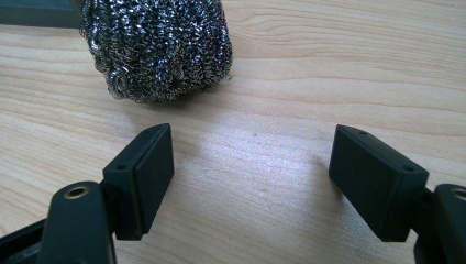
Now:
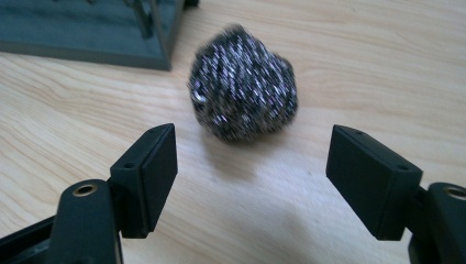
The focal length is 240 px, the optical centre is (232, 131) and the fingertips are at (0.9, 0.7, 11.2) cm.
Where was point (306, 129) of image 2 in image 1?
[249, 83]
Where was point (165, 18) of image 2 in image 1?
out of view
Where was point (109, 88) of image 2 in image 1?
[3, 57]
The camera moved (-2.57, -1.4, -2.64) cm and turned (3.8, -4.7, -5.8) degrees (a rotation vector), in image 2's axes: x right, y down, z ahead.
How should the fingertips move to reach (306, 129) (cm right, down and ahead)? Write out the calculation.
In image 1: (249, 83)
Lens distortion: small
Without the rotation = (249, 83) rotated by (-3.8, 4.7, 5.8) degrees = (273, 102)
Parallax in x = 273 - 306 = -33 px
Pixels from centre = 273 - 232 = 41 px
Depth = (focal length × move right - pixels from centre × move ahead) / parallax = (240 × (-2.57) - 41 × (-2.64)) / (-33) = (-616.8 - (-108.24)) / (-33) = -508.56 / (-33) = 15.4 cm
Right of the camera = (x - centre x) × depth / focal length = (306 - 232) × 15.4 / 240 = 4.7 cm
Down from the camera = (y - centre y) × depth / focal length = (129 - 131) × 15.4 / 240 = -0.1 cm
From the fingertips = (right, down, depth) - fingertips = (4.7, -0.1, 15.4) - (0.9, 0.7, 11.2) = (3.8, -0.8, 4.2) cm
Between the fingers? no
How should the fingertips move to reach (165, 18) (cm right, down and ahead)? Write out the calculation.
In image 1: out of view, so can't triangulate
Estimated depth ≈ 18.1 cm
Right of the camera = (x - centre x) × depth / focal length = (165 - 232) × 18.1 / 240 = -5.1 cm
Down from the camera = (y - centre y) × depth / focal length = (18 - 131) × 18.1 / 240 = -8.5 cm
From the fingertips = (right, down, depth) - fingertips = (-5.1, -8.5, 18.1) - (0.9, 0.7, 11.2) = (-6.0, -9.2, 6.9) cm
Between the fingers? no
